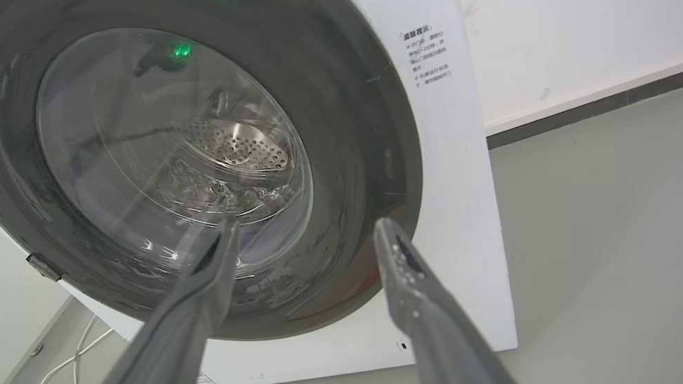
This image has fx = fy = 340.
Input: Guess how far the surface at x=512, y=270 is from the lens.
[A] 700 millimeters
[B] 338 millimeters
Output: A
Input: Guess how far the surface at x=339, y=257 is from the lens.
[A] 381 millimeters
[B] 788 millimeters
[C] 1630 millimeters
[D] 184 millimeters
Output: A
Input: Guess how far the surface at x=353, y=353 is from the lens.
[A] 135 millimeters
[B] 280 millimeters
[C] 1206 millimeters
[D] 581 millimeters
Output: D
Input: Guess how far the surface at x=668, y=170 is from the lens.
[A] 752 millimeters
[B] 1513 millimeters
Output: A
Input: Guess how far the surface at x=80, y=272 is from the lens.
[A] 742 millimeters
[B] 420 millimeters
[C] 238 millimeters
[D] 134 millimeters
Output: B
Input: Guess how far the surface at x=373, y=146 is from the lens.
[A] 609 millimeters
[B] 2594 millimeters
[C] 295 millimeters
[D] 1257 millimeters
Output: C
